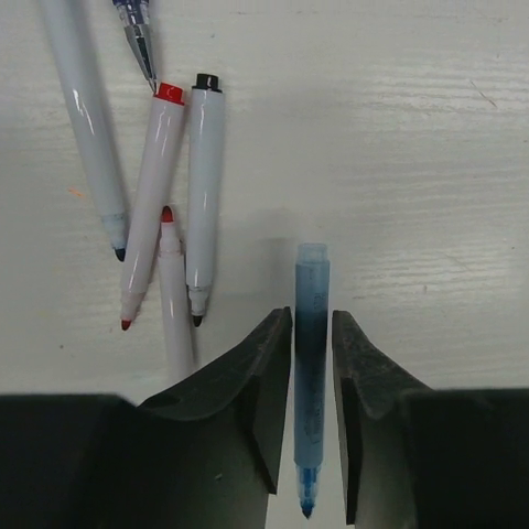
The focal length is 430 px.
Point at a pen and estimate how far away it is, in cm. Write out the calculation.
Pixel: (66, 28)
Opposite edges: (74, 132), (107, 123)
Size in the image = √((107 − 74)² + (132 − 123)²) = 34 px
Actual size ≈ 1.1 cm
Distance = focal length × actual size / size in the image = 430 × 1.1 / 34 = 13.9 cm
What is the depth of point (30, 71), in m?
0.133
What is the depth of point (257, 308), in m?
0.167
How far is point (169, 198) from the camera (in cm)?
14.9
